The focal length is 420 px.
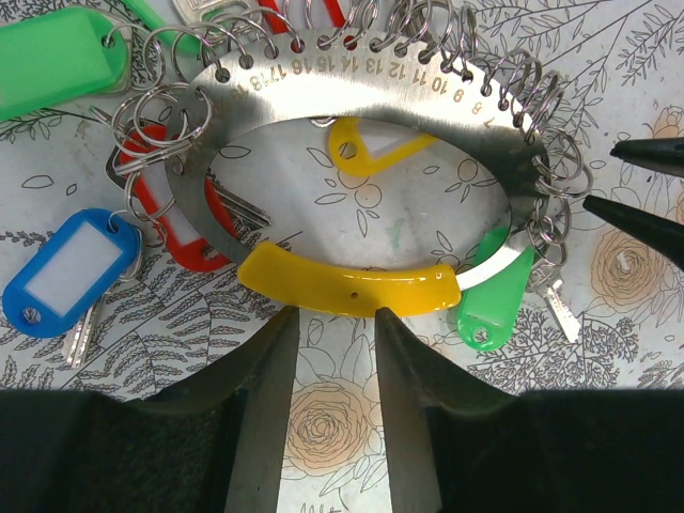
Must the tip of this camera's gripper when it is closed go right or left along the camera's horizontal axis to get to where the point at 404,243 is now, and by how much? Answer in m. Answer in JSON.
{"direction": "right", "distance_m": 0.026}

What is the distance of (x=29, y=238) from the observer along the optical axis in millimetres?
127

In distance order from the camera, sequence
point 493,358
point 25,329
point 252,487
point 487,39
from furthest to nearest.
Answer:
point 493,358
point 487,39
point 25,329
point 252,487

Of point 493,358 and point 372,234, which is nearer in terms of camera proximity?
point 372,234

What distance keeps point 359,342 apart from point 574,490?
0.129m

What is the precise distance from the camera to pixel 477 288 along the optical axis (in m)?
0.157

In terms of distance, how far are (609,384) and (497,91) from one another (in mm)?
143

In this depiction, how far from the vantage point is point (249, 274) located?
0.138 meters

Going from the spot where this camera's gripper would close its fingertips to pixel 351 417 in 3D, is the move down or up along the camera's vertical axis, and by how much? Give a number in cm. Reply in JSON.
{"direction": "down", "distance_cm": 4.3}

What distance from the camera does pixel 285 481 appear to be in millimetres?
163

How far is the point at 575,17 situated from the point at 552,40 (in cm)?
1.2

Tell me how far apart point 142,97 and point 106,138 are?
1.7cm

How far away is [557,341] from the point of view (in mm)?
178

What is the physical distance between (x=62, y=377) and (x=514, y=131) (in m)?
0.174

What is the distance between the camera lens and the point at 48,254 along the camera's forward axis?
122 millimetres

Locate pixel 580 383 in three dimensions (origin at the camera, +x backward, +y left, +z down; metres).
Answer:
(-0.185, -0.106, 0.055)

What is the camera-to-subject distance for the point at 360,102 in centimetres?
13.3

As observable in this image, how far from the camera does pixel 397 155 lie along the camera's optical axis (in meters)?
0.143

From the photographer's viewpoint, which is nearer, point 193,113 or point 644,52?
point 193,113

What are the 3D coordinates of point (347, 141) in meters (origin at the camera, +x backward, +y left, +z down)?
(-0.140, -0.001, -0.040)

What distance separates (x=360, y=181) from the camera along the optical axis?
0.479 feet

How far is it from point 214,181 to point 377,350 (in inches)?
3.05

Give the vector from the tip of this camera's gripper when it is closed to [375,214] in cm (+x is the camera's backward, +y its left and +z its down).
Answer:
(0.0, -1.5, -3.6)

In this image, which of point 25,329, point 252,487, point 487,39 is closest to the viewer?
point 252,487

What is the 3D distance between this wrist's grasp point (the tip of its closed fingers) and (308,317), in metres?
0.010

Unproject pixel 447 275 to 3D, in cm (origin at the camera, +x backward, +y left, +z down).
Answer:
(-15.2, -3.8, 0.5)

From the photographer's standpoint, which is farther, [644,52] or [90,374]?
[644,52]
